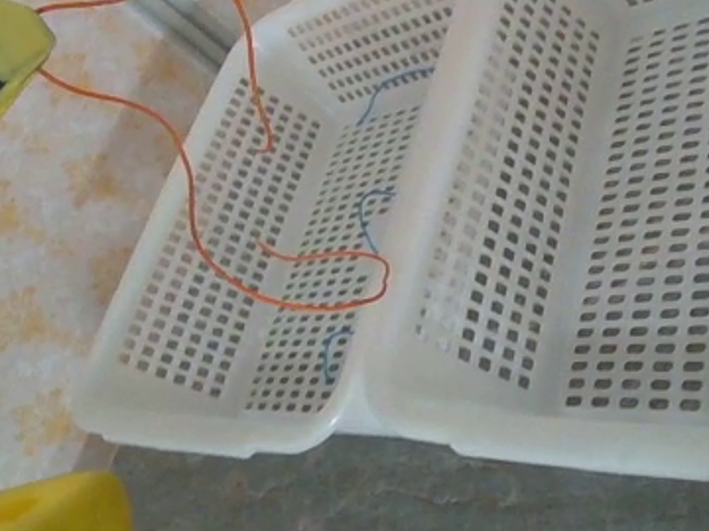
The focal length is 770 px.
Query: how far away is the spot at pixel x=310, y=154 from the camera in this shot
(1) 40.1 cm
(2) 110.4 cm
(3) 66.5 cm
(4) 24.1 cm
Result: (3) 66.5 cm
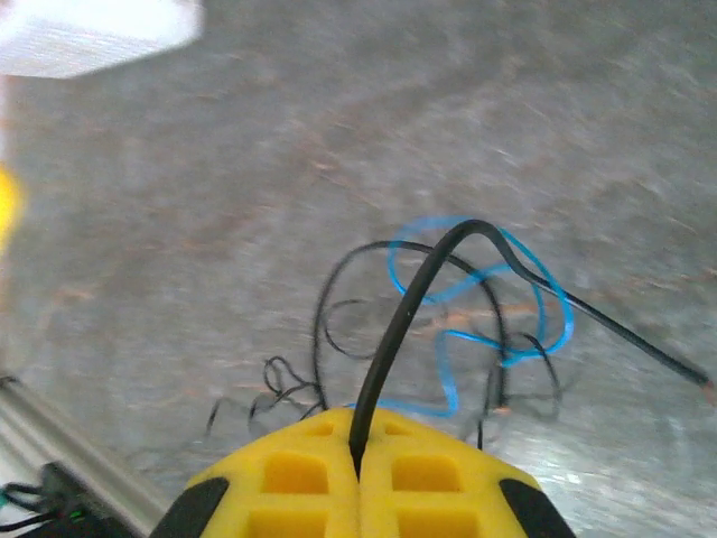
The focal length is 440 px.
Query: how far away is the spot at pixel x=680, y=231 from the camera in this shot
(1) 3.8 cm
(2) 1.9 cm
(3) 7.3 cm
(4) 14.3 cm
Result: (4) 14.3 cm
